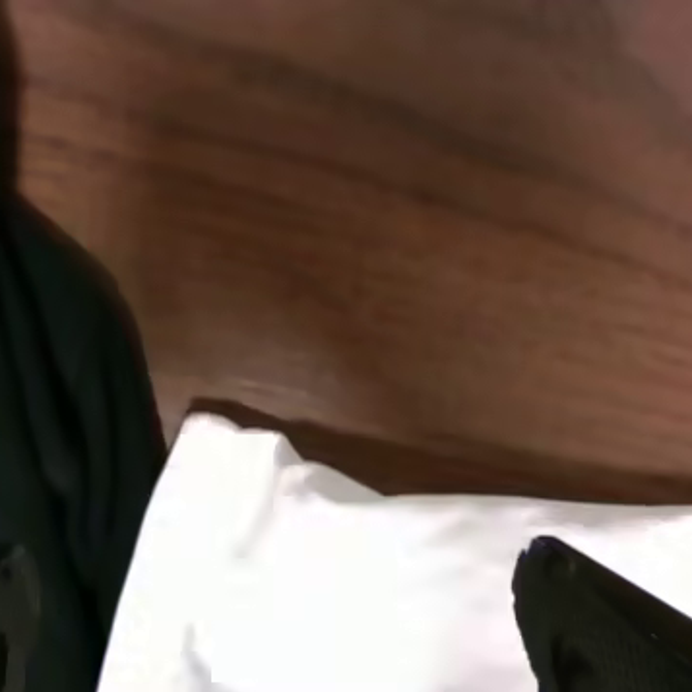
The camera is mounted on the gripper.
Prompt: How much should the hand move in the plane normal to the approach direction to point right at the white fabric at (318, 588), in cm?
Response: right: 1.2 centimeters / down: 5.9 centimeters

Prompt: Question for the scene: gripper goes 2 centimeters ahead in its facing direction — is the white fabric still beyond it? (yes/no)
Response: yes

